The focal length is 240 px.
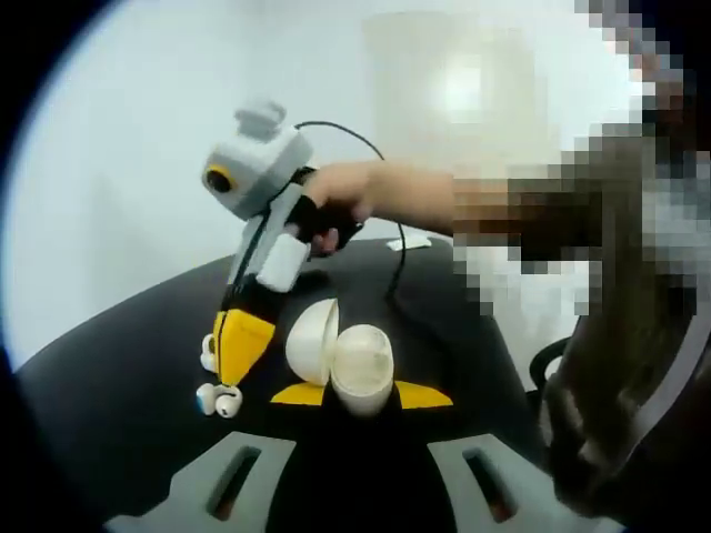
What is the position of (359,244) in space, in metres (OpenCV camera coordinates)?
(-0.009, -0.075, 0.607)

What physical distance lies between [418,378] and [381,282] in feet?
0.613

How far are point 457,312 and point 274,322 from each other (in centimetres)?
16.1

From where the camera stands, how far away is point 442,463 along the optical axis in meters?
0.046

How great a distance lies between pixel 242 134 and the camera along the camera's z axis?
117mm

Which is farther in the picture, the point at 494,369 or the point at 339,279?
the point at 339,279

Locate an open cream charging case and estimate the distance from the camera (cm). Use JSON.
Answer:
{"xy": [362, 366], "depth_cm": 9.6}

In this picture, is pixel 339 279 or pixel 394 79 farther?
pixel 394 79

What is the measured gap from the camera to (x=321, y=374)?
0.087 m

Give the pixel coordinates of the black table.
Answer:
[122,366]

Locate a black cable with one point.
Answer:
(402, 258)

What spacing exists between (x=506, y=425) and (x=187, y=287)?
50.8cm

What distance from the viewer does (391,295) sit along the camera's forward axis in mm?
261

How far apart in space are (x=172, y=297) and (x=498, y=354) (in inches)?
18.45

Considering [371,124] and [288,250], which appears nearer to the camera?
[288,250]

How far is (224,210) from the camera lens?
655mm

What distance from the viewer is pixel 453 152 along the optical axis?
57.7 cm

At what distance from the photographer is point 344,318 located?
21.9cm

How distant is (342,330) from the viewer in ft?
0.643

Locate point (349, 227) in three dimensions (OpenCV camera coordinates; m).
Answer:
(-0.012, -0.040, 0.198)
